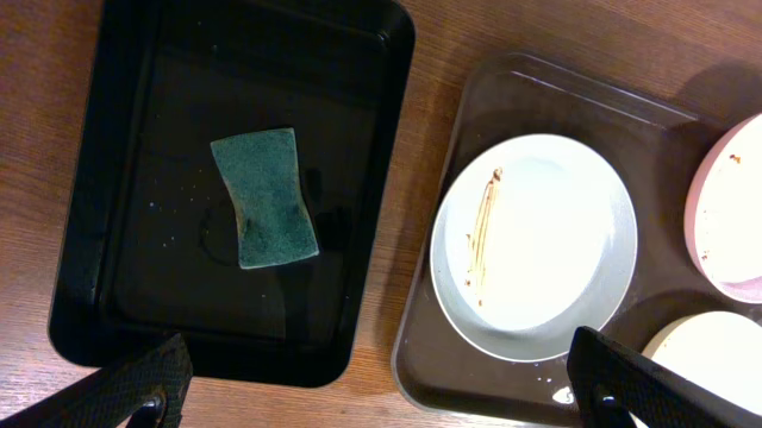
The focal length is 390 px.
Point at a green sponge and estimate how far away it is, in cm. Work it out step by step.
Pixel: (255, 156)
Edge pixels: (251, 133), (278, 264)
Apparent size = √((278 − 251)² + (264 − 133)²) = 134 px
Real size ≈ 8.9 cm
Distance from the camera = focal length × real size ÷ apparent size = 390 × 8.9 ÷ 134 = 25.9 cm
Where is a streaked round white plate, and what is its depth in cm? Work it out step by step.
Pixel: (564, 230)
Edge pixels: (454, 327), (612, 169)
Apparent size = √((612 − 454)² + (327 − 169)²) = 223 px
Real size ≈ 18.9 cm
Distance from the camera = focal length × real size ÷ apparent size = 390 × 18.9 ÷ 223 = 33.1 cm
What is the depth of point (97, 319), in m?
0.269
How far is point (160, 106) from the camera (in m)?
0.270
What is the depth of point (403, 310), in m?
0.312
